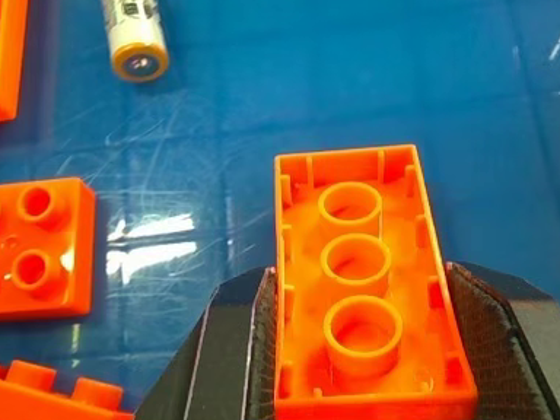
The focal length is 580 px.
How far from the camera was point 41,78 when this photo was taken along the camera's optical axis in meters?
0.160

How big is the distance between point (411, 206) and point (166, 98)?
0.246ft

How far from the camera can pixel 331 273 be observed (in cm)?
9.9

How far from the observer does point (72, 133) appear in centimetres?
15.3

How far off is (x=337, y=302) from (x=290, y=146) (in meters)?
0.060

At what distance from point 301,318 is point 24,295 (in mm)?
66

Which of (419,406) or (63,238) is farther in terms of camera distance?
(63,238)

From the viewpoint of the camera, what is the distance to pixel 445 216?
133 mm

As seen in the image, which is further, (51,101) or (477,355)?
(51,101)

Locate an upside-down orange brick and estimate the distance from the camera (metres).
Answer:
(366, 289), 0.096 metres

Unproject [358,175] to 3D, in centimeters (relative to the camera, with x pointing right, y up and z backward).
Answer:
(1.7, 0.7, -12.3)

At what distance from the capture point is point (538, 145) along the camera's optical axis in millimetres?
138

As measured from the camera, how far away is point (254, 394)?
6.7cm

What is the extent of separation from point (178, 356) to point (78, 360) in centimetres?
6.6

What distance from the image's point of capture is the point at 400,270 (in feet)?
0.349

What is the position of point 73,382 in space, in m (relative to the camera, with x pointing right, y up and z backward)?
(-0.046, -0.039, -0.126)

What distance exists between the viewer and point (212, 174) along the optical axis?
0.145m

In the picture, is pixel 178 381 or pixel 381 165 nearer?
pixel 178 381
